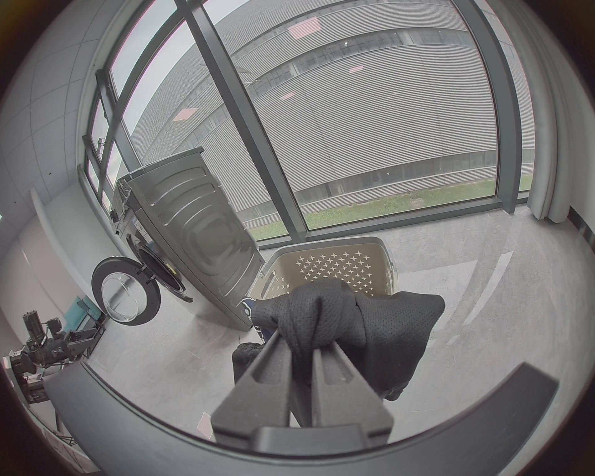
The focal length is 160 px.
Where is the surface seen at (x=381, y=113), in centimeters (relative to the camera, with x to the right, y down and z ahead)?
(44.2, -65.4, 65.4)

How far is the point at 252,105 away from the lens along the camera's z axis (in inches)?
30.38

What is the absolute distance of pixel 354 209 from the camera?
1.039 m

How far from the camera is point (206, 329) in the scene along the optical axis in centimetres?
83.8

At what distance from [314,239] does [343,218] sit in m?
0.255

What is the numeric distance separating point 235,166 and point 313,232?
733 mm

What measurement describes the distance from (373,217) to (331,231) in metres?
0.308

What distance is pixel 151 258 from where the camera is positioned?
69.1 centimetres

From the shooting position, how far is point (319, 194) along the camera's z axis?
104.2cm

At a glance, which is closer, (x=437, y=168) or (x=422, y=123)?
(x=422, y=123)

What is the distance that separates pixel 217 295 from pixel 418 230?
3.698ft

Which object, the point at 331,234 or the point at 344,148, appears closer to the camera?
the point at 344,148

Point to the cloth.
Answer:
[346,323]

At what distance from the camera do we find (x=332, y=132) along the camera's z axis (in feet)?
2.591

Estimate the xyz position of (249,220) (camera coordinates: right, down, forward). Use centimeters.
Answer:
(-39.9, -14.6, 130.1)

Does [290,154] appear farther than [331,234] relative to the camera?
No

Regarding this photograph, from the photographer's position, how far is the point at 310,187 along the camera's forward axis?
1.026m

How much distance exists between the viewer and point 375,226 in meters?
0.977
